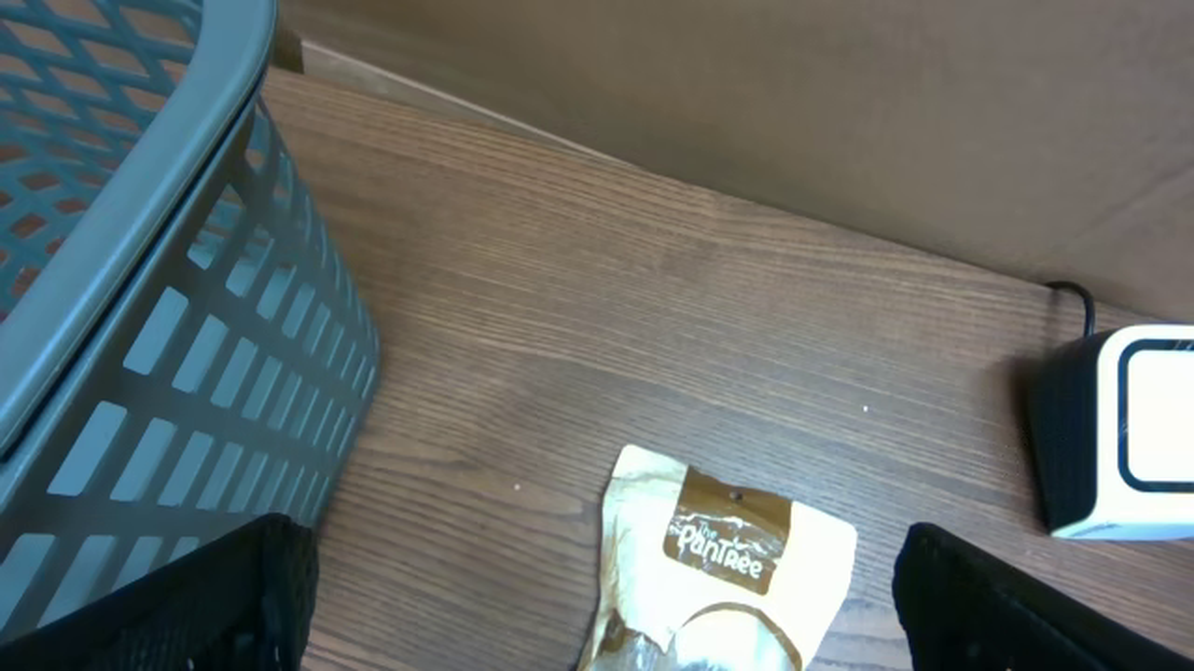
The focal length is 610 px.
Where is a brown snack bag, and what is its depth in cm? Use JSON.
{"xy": [728, 560], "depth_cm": 35.6}
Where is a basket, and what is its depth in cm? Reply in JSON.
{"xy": [189, 334], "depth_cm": 18.6}
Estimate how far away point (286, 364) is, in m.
0.256
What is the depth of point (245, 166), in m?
0.192
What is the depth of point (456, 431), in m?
0.405
